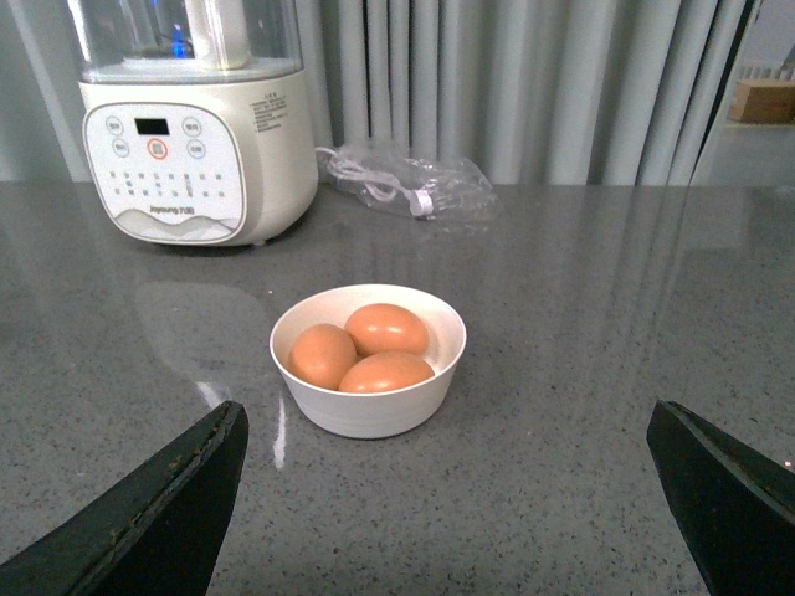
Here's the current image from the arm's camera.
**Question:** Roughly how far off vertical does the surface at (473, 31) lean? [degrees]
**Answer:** 3

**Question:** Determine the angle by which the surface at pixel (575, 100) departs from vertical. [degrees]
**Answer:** 5

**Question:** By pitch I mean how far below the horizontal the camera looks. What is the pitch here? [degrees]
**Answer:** 29

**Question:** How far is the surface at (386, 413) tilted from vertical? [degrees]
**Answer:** 16

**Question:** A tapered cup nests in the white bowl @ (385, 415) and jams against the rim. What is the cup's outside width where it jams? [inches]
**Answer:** 4.4

